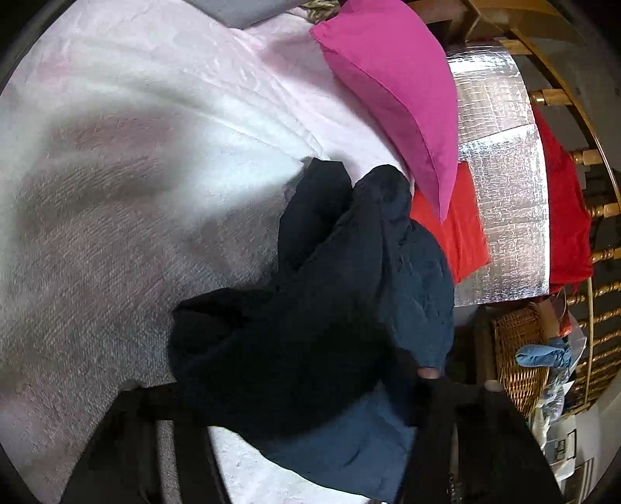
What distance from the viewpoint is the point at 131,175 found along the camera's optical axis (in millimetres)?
81

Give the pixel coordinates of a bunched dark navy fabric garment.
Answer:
(311, 330)

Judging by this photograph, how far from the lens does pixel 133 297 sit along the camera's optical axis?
3.10 inches

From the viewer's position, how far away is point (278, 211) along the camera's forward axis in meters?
0.168

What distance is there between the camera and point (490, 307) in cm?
81.5

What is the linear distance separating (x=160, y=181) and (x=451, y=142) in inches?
15.49

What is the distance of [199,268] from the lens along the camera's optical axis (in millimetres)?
108

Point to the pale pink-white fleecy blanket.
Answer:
[136,233]

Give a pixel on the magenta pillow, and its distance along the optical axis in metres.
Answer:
[396, 97], 0.199 metres

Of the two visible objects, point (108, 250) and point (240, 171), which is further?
point (240, 171)

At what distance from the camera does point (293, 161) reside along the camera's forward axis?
0.194 meters

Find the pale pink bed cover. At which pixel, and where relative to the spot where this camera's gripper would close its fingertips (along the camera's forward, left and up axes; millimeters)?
(136, 194), offset (-47, 79, 67)

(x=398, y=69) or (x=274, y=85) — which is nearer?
(x=398, y=69)

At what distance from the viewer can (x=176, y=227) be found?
101 mm

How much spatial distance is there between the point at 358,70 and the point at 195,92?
154 millimetres

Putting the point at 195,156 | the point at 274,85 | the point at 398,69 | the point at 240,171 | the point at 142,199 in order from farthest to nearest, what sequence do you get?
1. the point at 274,85
2. the point at 398,69
3. the point at 240,171
4. the point at 195,156
5. the point at 142,199

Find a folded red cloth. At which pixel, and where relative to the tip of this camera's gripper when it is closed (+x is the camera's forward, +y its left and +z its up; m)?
[458, 233], offset (0.529, -0.479, 0.140)

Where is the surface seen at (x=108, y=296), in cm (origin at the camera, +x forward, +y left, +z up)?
(7.0, 8.1, -1.2)

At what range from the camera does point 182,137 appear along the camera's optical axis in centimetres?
10.6

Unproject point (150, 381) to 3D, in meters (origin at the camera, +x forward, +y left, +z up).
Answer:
(0.075, 0.068, -0.049)

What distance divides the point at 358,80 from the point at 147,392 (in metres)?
0.301

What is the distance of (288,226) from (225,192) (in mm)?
53
